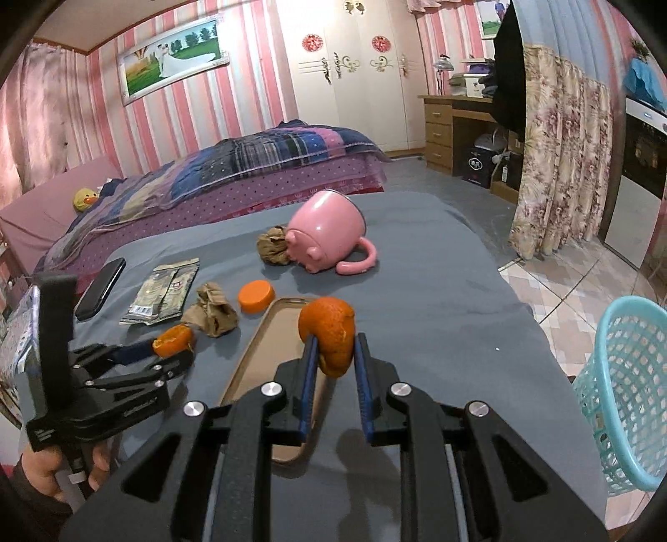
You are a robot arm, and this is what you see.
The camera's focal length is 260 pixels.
the orange rind at column 329, row 335 observed depth ... 11 cm
the surface at column 347, row 334 observed depth ... 11 cm
the surface at column 382, row 86 observed depth ... 218 cm
the surface at column 220, row 104 observed depth ... 225 cm
the surface at column 460, row 293 observed depth ... 23 cm
the surface at column 183, row 342 observed depth ... 21 cm
distance from camera to the surface at column 284, row 184 ... 111 cm
depth of the surface at column 434, row 78 ... 212 cm
